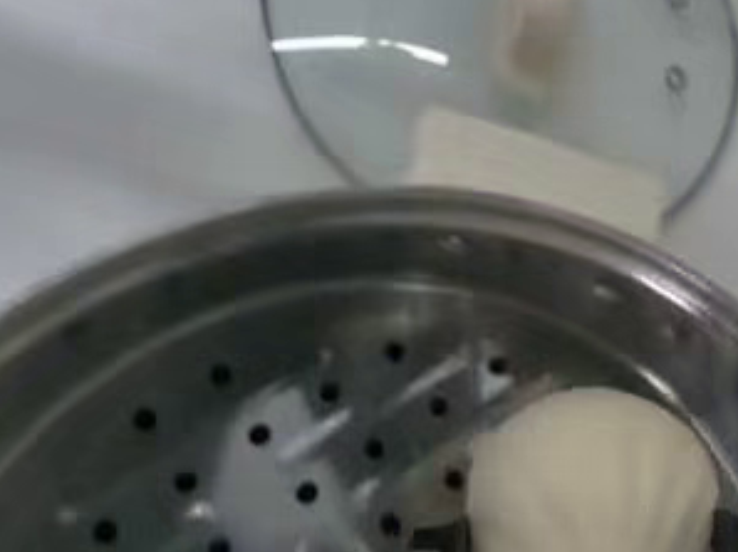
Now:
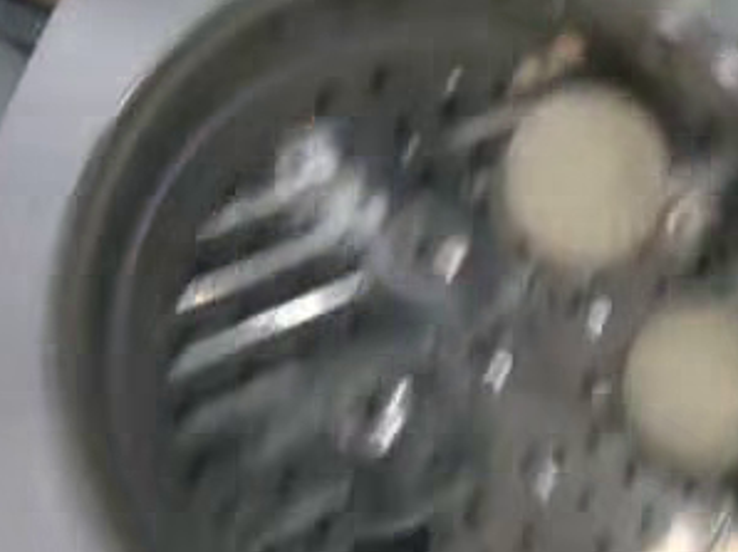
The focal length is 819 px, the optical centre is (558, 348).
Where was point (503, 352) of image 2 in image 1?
out of view
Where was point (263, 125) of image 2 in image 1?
[53, 483]
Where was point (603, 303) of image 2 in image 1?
out of view
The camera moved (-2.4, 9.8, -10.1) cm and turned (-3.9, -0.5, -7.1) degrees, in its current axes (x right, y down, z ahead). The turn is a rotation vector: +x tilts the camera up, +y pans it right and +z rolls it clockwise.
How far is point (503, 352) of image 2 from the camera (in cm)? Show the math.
Match in image 1: out of view, so can't triangulate
Depth: about 35.0 cm
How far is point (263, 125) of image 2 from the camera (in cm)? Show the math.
Match in image 1: (53, 483)
Lens distortion: small
Without the rotation = (53, 483) rotated by (3.9, 0.5, 7.1) degrees = (57, 364)
Shift in y = 364 - 125 = 239 px
Pixels from centre = 364 - 348 = 16 px
Depth = (focal length * move down - pixels from centre * move ahead) / shift = (819 * 9.8 - 16 * (-10.1)) / 239 = (8026.2 - (-161.6)) / 239 = 8187.8 / 239 = 34.3 cm
